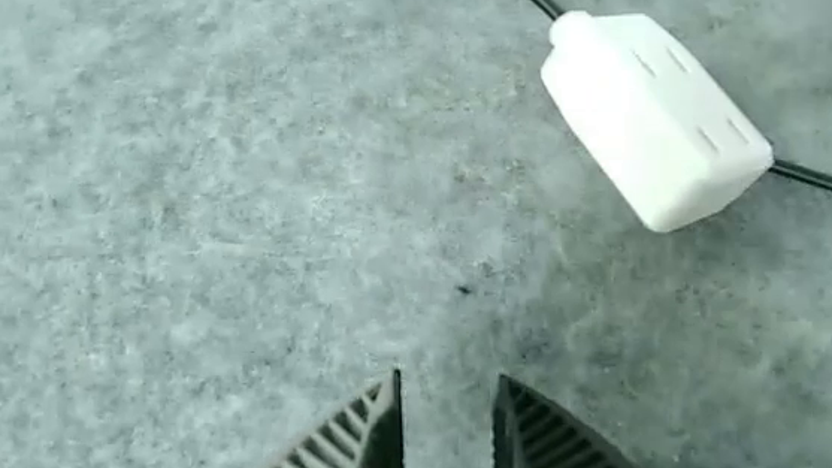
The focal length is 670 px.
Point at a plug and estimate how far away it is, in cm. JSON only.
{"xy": [672, 141], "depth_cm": 14.0}
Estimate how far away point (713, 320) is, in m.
0.156
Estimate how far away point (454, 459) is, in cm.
15.6
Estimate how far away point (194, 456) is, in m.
0.165
